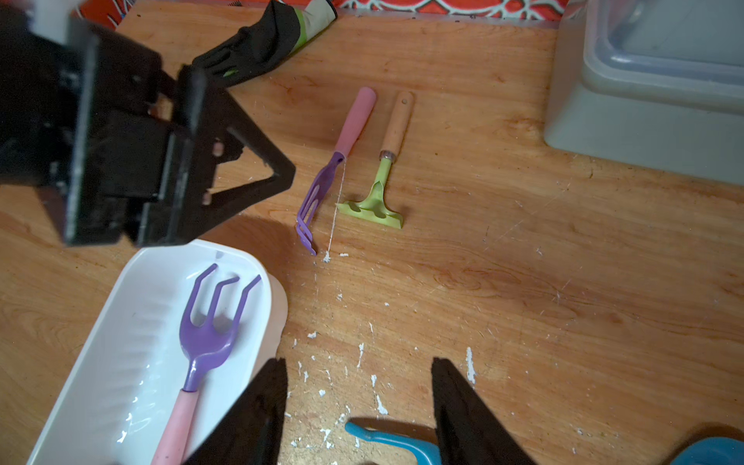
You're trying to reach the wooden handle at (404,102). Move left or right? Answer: Right, no doubt.
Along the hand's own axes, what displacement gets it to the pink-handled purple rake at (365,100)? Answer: You'd move 1 millimeter left, 73 millimeters up and 308 millimeters forward.
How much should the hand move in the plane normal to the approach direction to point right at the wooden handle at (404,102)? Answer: The in-plane displacement from the gripper axis to the wooden handle at (404,102) amounts to 48 millimeters right and 72 millimeters up.
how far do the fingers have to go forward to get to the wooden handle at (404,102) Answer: 298 millimeters more.
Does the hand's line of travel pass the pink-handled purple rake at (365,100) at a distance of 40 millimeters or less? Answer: no
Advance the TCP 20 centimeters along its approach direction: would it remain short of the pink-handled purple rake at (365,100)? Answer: yes
